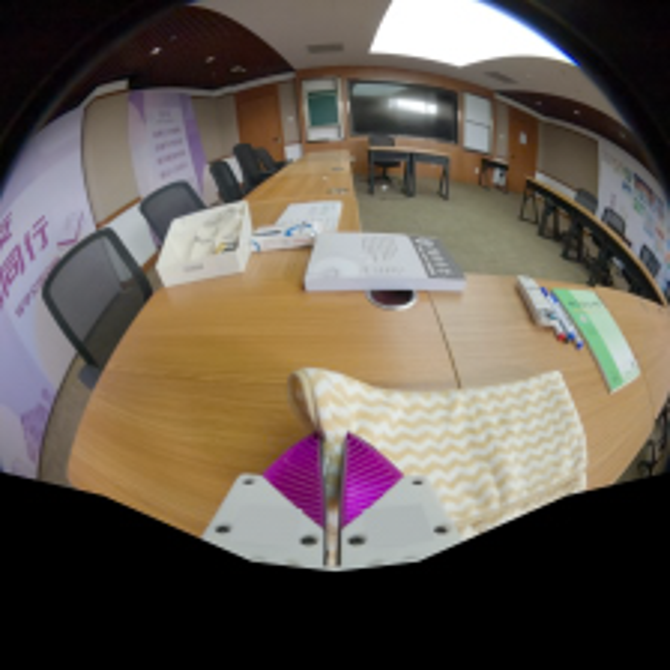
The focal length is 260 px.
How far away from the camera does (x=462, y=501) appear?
17.9cm

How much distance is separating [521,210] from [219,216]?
417.9cm

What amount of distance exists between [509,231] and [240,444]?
3.523m

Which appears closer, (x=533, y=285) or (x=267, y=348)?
(x=267, y=348)

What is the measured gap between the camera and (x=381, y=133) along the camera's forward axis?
12.980ft

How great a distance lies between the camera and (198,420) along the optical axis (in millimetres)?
282

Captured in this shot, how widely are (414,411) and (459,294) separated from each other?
0.264 metres

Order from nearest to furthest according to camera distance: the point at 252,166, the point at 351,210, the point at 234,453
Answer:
1. the point at 234,453
2. the point at 351,210
3. the point at 252,166

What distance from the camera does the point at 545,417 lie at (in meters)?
0.223

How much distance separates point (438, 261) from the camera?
0.464 metres

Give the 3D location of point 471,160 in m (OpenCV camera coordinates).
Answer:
(2.923, -3.745, 4.099)

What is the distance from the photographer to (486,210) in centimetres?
305.5

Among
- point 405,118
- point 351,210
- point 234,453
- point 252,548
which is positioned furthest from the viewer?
point 405,118

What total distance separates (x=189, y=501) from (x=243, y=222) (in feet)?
1.815

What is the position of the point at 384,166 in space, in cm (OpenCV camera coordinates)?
(79.0, -270.7, 354.1)

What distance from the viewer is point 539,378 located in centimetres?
26.5

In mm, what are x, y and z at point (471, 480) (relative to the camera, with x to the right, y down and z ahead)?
(128, 138, 194)

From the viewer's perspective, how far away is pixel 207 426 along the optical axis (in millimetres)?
277

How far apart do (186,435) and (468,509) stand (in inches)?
12.52

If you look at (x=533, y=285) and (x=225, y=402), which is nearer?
(x=225, y=402)

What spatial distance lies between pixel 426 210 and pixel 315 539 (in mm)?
3451

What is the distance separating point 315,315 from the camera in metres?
0.408

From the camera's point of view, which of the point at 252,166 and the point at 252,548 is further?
the point at 252,166
